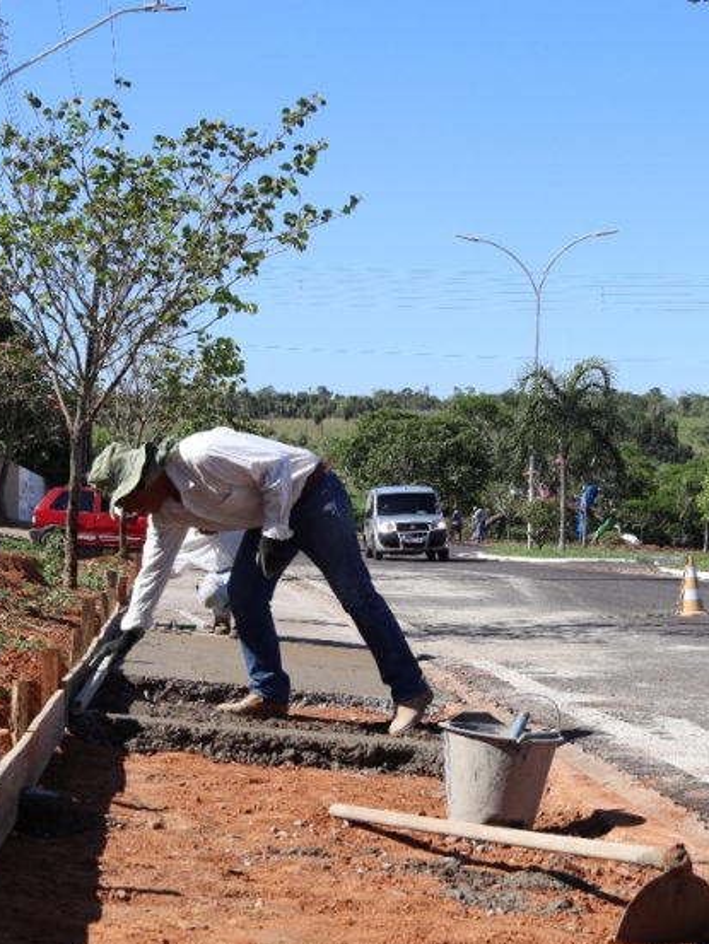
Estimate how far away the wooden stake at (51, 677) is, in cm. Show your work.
Endpoints: (46, 646), (48, 699)
Physical span ≈ 23.9 cm
Span in pixels = √((48 - 46)² + (699 - 646)²) = 53 px
Focal length ≈ 1650 px
Depth = focal length × physical span / span in pixels = 1650 × 23.9 / 53 = 744.1 cm
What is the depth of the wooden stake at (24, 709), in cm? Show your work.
Endpoints: (22, 679), (18, 738)
Physical span ≈ 23.2 cm
Span in pixels = √((22 - 18)² + (738 - 679)²) = 59 px
Depth = focal length × physical span / span in pixels = 1650 × 23.2 / 59 = 648.8 cm
